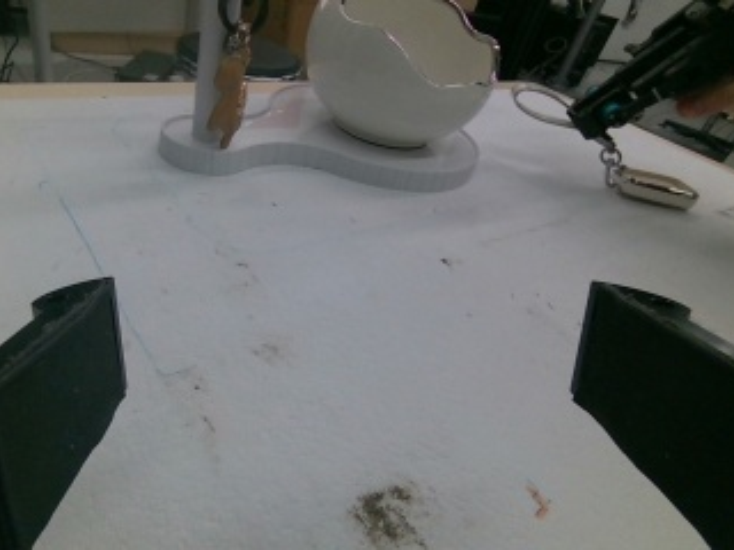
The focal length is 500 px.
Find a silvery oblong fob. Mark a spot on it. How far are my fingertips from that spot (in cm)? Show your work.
Where the fingertips would meet: pixel (341, 307), depth ≈ 11.4 cm
Silvery oblong fob: pixel (654, 189), depth ≈ 40.4 cm
Ahead = object depth - fingertip depth = 40.4 - 11.4 = 29.0 cm
Right of the fingertips ≈ 28.1 cm
Down from the fingertips ≈ -7.8 cm
Total distance = √(ahead² + right² + down²) = √(29.0² + 28.1² + (-7.8)²) = 41.1 cm
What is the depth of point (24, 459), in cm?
6.0
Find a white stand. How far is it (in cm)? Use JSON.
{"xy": [290, 134], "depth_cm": 33.5}
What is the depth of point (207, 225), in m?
0.256
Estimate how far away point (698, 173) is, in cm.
51.6
